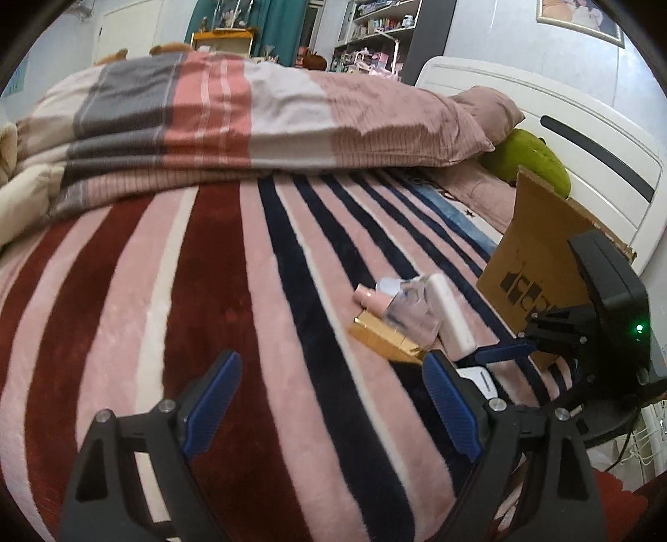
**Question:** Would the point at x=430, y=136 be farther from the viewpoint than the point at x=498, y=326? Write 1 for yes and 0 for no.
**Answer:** 1

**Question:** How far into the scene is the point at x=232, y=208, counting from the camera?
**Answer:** Approximately 337 mm.

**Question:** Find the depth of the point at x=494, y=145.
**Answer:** Approximately 579 mm.

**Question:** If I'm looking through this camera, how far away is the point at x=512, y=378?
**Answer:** Approximately 200 mm.

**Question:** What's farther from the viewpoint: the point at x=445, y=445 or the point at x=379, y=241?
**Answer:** The point at x=379, y=241.

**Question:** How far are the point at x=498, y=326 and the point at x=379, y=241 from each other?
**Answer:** Approximately 193 mm.

